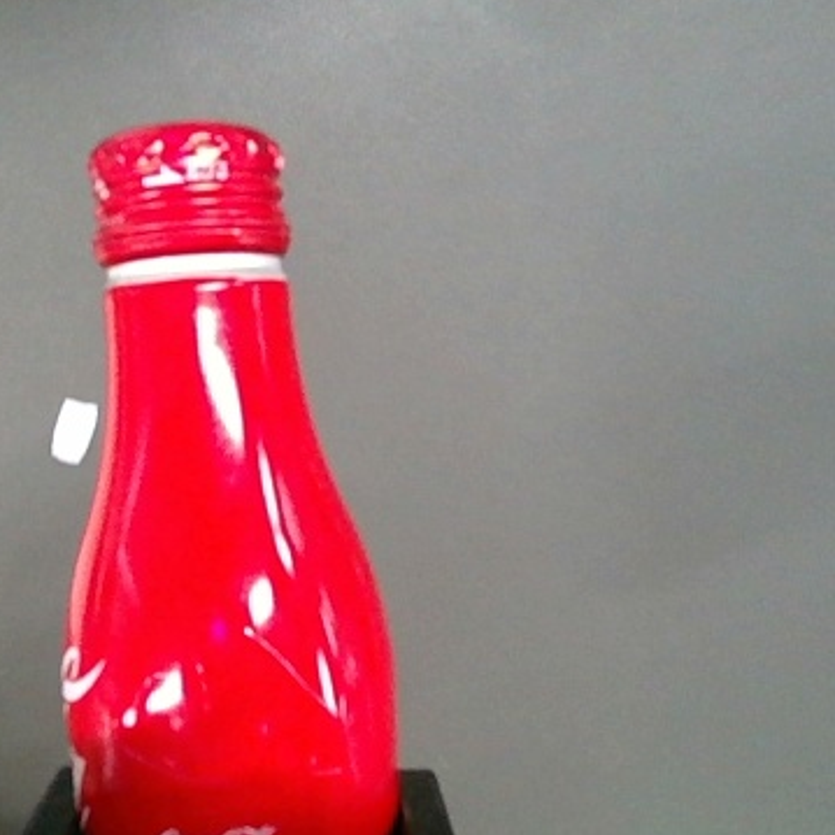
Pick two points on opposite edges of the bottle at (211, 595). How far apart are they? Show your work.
True span ~ 4.3 cm
Edge pixels: (71, 603), (375, 586)
Apparent span = sqrt((375 - 71)**2 + (603 - 586)**2) = 304 px
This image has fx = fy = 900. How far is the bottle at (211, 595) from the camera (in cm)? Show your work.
Depth = focal length * true span / apparent span = 900 * 4.3 / 304 = 12.7 cm
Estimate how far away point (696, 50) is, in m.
0.436
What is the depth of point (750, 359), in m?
0.485
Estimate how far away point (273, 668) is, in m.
0.118
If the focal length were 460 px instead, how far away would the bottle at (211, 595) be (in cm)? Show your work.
Depth = focal length * true span / apparent span = 460 * 4.3 / 304 = 6.5 cm
